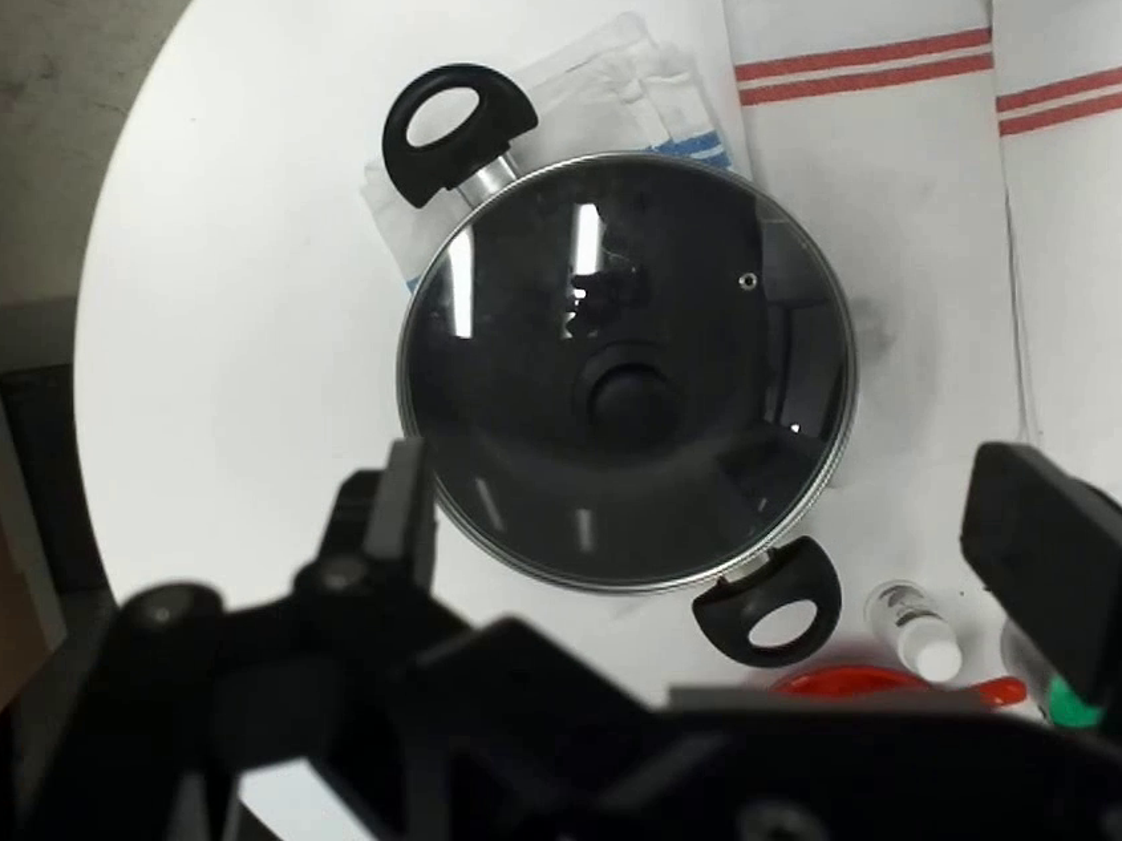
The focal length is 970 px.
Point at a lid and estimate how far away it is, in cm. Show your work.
Position in the image: (619, 497)
Edges: (397, 373), (855, 373)
Apparent size = 855 - 397 = 458 px
Real size ~ 25.2 cm
Depth = focal length * real size / apparent size = 970 * 25.2 / 458 = 53.4 cm
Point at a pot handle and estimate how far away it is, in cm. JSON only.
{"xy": [485, 117], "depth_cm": 51.0}
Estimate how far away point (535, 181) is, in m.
0.518
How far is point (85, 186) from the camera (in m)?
1.481
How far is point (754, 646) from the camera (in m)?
0.590
